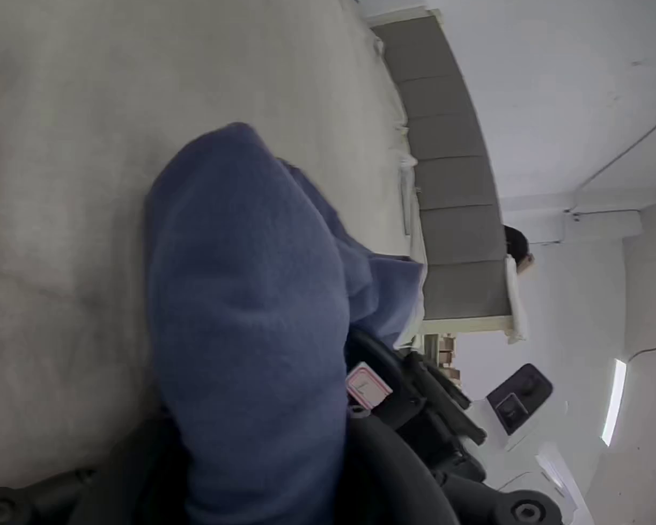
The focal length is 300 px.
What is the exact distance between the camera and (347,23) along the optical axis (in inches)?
17.84

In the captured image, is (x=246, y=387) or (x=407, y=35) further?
(x=407, y=35)

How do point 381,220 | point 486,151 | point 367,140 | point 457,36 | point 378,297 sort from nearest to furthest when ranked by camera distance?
point 378,297
point 367,140
point 381,220
point 486,151
point 457,36

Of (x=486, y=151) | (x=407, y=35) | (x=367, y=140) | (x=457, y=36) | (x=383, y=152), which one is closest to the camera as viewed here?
(x=367, y=140)

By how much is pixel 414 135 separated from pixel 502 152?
223.2cm

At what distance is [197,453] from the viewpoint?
6.2 cm

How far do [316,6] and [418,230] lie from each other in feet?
2.260

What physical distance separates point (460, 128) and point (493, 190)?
0.224 meters

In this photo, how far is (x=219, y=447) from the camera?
0.204ft

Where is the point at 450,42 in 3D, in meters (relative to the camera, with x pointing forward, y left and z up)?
(1.194, -0.667, 1.064)

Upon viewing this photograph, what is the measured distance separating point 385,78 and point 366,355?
0.957m

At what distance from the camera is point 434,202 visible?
0.901 m

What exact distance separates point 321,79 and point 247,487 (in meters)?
0.281

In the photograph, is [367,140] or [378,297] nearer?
[378,297]

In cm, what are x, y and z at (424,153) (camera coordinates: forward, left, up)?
(91.6, -31.7, 34.3)

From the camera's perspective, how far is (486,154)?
860mm

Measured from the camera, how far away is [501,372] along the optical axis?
3.291 metres

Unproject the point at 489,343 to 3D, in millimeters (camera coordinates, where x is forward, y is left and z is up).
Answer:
(3370, -2013, -962)

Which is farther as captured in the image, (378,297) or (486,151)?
(486,151)

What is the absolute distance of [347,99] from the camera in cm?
32.6

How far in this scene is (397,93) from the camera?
90.1cm

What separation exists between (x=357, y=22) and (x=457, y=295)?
79.6 centimetres

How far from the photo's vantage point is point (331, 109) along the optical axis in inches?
10.22
